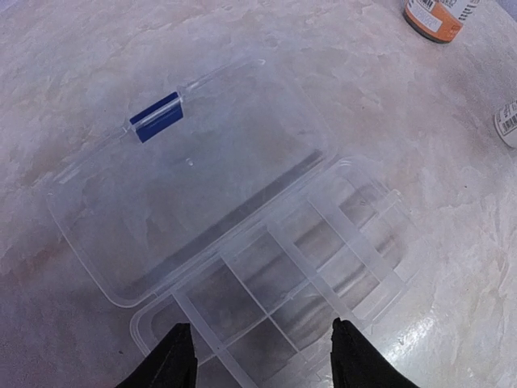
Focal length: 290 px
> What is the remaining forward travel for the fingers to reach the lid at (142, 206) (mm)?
56
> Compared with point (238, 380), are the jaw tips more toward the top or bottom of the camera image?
top
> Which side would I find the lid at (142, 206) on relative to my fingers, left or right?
left
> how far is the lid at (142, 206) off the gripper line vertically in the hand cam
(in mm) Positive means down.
-22
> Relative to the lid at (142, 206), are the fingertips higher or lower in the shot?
lower
